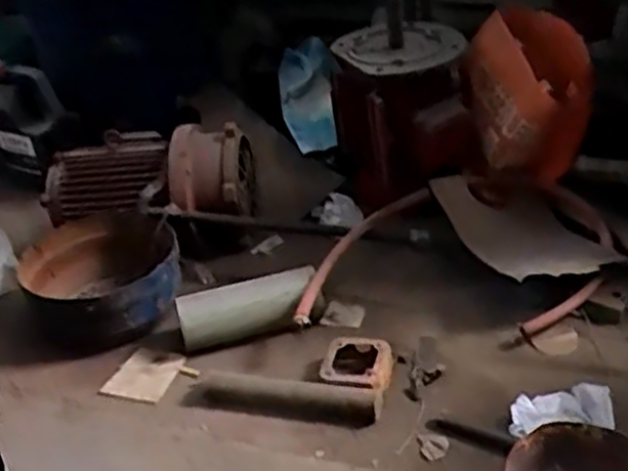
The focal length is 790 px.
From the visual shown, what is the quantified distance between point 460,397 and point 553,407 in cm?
13.2

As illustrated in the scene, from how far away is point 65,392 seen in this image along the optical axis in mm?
1245

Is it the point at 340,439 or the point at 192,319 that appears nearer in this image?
the point at 340,439

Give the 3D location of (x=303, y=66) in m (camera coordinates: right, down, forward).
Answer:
(-0.022, -0.363, 1.687)

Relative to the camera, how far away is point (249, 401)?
118.2 cm

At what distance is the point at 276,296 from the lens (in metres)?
1.288

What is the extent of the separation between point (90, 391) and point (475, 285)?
641mm

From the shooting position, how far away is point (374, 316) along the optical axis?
132.9 centimetres

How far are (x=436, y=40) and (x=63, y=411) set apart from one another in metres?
0.881

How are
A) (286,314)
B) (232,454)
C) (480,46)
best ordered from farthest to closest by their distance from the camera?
(480,46)
(286,314)
(232,454)

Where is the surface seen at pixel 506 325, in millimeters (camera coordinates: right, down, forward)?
(307, 143, 1250)

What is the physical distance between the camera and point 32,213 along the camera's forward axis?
176.3 cm

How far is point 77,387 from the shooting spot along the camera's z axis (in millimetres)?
1247

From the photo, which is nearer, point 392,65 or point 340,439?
point 340,439

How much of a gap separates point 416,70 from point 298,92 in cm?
41.9

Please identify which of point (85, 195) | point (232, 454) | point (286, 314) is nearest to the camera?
point (232, 454)

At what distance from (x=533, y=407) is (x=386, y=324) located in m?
0.297

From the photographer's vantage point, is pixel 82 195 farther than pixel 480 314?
Yes

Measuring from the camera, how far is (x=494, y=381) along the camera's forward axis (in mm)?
1167

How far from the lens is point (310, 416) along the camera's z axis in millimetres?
1152

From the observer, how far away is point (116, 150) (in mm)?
1521

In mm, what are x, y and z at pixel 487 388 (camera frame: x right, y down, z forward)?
(257, 227, 1162)

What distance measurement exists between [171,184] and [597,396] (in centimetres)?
82.5
